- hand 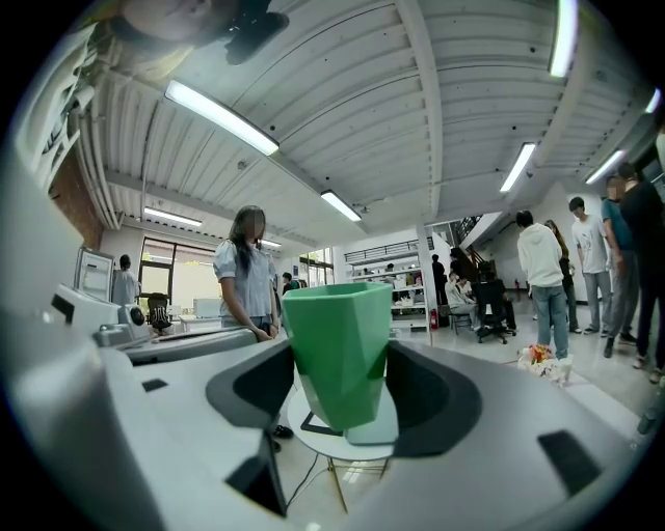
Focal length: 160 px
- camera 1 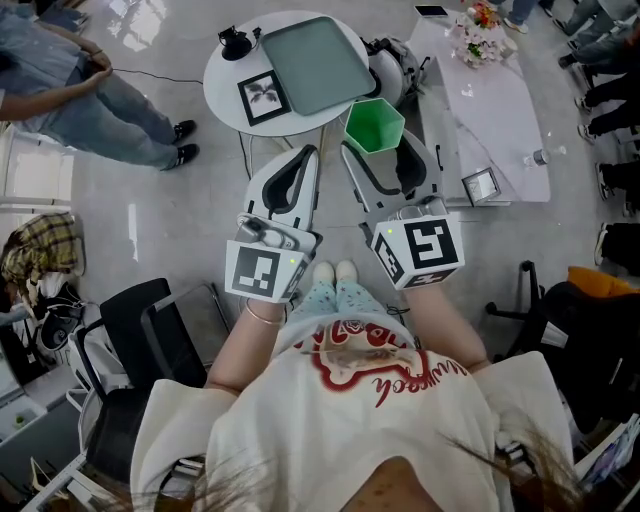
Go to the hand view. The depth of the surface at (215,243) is four hundred twenty-one centimetres.
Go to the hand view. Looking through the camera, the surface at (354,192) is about two hundred eighty-three centimetres away.
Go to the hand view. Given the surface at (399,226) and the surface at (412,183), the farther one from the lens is the surface at (399,226).
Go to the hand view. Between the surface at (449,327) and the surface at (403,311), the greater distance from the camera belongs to the surface at (403,311).
